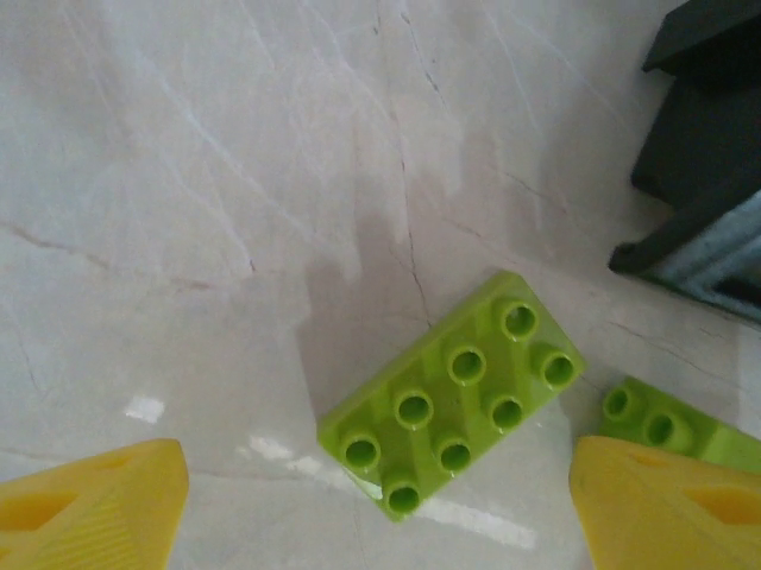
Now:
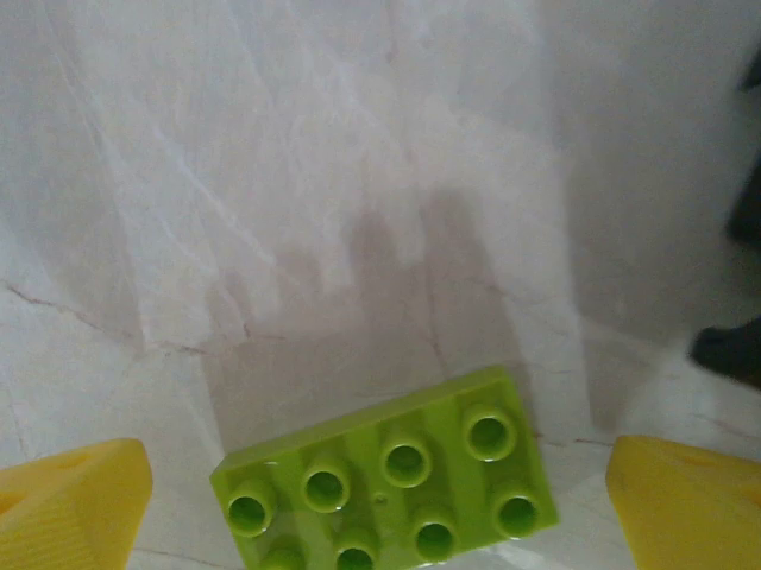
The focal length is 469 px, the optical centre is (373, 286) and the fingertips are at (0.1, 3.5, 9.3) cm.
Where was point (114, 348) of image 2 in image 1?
[126, 285]
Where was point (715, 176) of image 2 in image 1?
[620, 138]
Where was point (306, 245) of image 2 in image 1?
[305, 190]
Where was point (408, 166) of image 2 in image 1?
[391, 123]
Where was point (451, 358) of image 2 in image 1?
[426, 283]
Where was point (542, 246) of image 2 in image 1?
[496, 190]
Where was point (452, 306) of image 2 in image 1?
[427, 241]
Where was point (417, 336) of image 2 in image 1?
[400, 266]
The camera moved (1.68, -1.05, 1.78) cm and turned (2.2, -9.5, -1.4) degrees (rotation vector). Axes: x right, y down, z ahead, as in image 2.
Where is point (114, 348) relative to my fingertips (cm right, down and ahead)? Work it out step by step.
In image 1: (126, 285)
Lens distortion: small
Without the rotation = (126, 285) rotated by (-2.2, 9.5, 1.4) degrees = (218, 298)
Parallax in x = 218 - 114 = 104 px
Pixels from centre = 218 - 373 = -155 px
Depth = (focal length × move right - pixels from centre × move ahead) / parallax = (469 × 1.68 - (-155) × 1.78) / 104 = (787.92 - (-275.9)) / 104 = 1063.82 / 104 = 10.2 cm
Right of the camera = (x - centre x) × depth / focal length = (114 - 373) × 10.2 / 469 = -5.6 cm
Down from the camera = (y - centre y) × depth / focal length = (348 - 286) × 10.2 / 469 = 1.3 cm
From the fingertips = (right, down, depth) - fingertips = (-5.6, 1.3, 10.2) - (0.1, 3.5, 9.3) = (-5.7, -2.2, 0.9) cm
Is that point where the fingertips would close? no
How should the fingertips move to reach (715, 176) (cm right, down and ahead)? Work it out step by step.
In image 1: (620, 138)
Lens distortion: small
Without the rotation = (620, 138) rotated by (-2.2, 9.5, 1.4) degrees = (730, 150)
Parallax in y = 150 - 176 = -26 px
Pixels from centre = 150 - 286 = -136 px
Depth = (focal length × move down - pixels from centre × move ahead) / parallax = (469 × (-1.05) - (-136) × 1.78) / (-26) = (-492.45 - (-242.08)) / (-26) = -250.37 / (-26) = 9.6 cm
Right of the camera = (x - centre x) × depth / focal length = (715 - 373) × 9.6 / 469 = 7.0 cm
Down from the camera = (y - centre y) × depth / focal length = (176 - 286) × 9.6 / 469 = -2.3 cm
From the fingertips = (right, down, depth) - fingertips = (7.0, -2.3, 9.6) - (0.1, 3.5, 9.3) = (6.9, -5.8, 0.3) cm
Is that point where the fingertips would close? no
